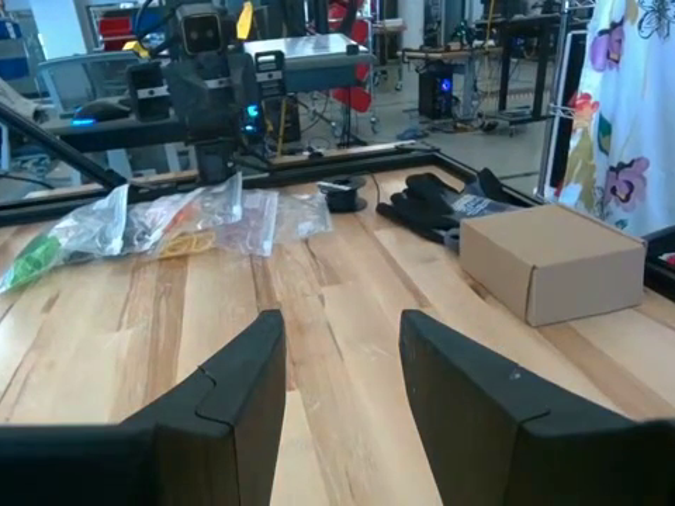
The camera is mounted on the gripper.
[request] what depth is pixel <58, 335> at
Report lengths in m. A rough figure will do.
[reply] 0.39 metres
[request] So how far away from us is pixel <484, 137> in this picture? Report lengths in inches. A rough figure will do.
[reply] 170 inches
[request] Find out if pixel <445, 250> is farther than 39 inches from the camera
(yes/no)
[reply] No
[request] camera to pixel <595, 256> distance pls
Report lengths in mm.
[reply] 370 millimetres
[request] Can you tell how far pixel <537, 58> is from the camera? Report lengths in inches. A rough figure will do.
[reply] 170 inches
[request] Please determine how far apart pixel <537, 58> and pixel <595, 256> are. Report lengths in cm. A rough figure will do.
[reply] 464 centimetres
